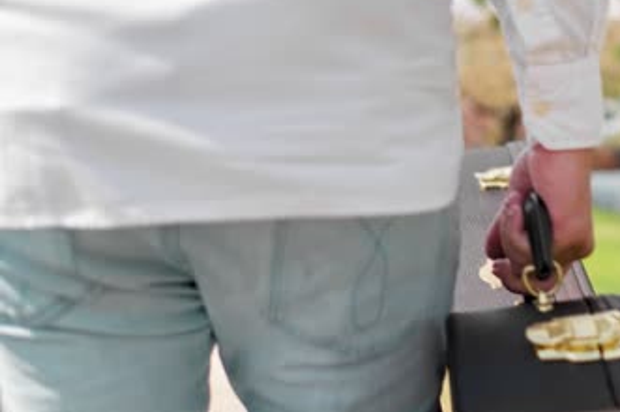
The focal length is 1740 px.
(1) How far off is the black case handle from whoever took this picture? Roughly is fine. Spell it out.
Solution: One hundred twenty centimetres
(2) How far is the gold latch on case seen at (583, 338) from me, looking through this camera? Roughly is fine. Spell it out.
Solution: One hundred twenty-two centimetres
